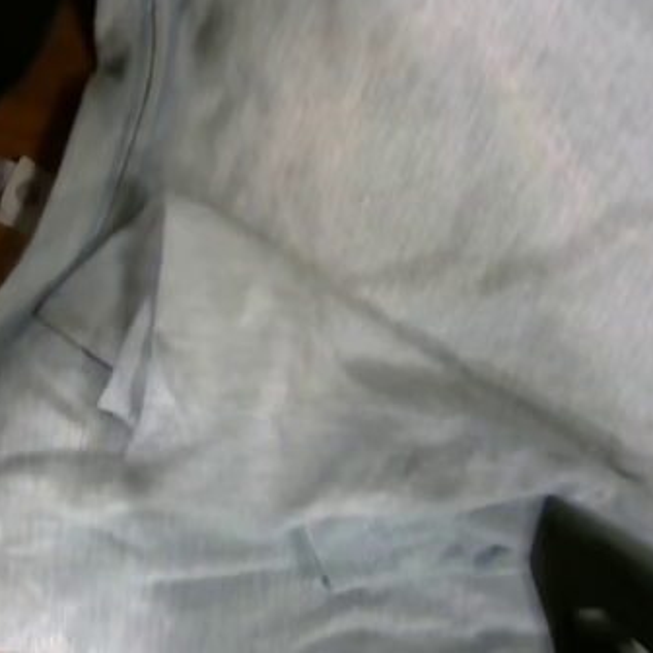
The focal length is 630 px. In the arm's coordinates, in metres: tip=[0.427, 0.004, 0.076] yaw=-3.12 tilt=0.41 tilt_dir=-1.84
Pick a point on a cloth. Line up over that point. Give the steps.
Cloth: at (473, 284)
Going straight down, the gripper lands at: (197, 401)
Error right in the picture ≈ 0.084 m
Error up in the picture ≈ 0.034 m
Picture right, in the arm's axes = (cos(yaw), sin(yaw)) = (cos(-3.12), sin(-3.12)) = (-1.000, -0.022)
Picture up, in the arm's axes = (-sin(yaw), cos(yaw)) = (0.022, -1.000)
Move = error right × picture right + error up × picture up = 0.084 × (-1.000, -0.022) + 0.034 × (0.022, -1.000) = (-0.083, -0.036) m
Target = tip + move = (0.427, 0.004) + (-0.083, -0.036) = (0.344, -0.032) m
Distance to move = √((-0.083)² + (-0.036)²) = 0.090 m
Lined up already (within 0.02 m)? 0.090 ≥ 0.02, so no
